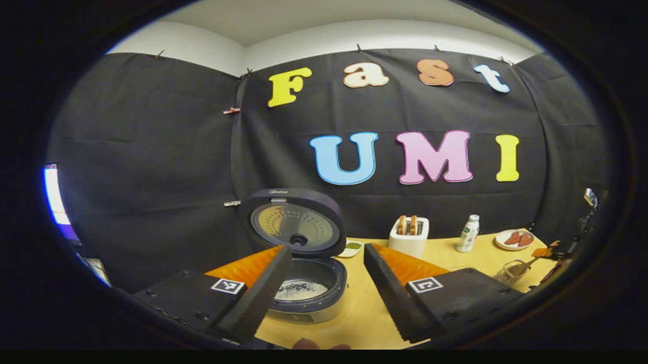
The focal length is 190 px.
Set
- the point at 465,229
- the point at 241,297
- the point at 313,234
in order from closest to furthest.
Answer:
the point at 241,297, the point at 313,234, the point at 465,229

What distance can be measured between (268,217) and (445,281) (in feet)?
1.310

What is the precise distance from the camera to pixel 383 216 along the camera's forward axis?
2.980 ft

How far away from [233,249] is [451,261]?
4.159 ft

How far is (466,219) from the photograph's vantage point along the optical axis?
2.341ft

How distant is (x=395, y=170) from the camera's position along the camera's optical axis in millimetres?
852

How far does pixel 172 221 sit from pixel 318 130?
99.2 centimetres

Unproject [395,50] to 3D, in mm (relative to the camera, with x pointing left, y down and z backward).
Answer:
(-401, -827, -739)

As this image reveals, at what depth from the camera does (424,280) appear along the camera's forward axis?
75 millimetres

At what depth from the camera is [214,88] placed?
2.912 ft

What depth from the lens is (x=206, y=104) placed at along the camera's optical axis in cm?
86.9

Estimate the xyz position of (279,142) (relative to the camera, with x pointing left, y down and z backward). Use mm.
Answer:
(250, -251, -1015)

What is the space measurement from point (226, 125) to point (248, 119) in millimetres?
155

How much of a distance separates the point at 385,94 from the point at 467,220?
2.738ft

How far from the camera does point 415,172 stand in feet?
2.664

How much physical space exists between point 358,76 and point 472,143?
0.696m

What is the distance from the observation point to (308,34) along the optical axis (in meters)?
0.975

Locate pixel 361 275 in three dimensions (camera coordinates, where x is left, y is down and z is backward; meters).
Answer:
(-0.127, 0.371, -0.570)

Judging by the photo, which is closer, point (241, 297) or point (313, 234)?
point (241, 297)

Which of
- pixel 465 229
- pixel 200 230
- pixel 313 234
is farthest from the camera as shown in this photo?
pixel 200 230

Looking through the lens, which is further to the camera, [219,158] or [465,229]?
[219,158]

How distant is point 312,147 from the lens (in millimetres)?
970

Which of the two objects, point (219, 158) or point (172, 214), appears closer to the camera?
point (172, 214)
